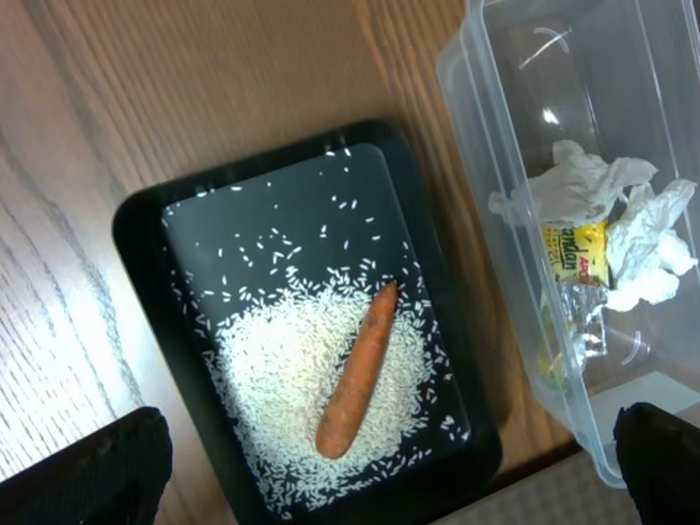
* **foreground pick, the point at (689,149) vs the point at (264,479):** point at (689,149)
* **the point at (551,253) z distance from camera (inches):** 14.2
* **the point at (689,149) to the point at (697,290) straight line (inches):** 4.1
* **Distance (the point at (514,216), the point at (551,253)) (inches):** 3.8
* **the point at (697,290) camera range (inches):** 12.5
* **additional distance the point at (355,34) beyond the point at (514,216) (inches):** 1.8
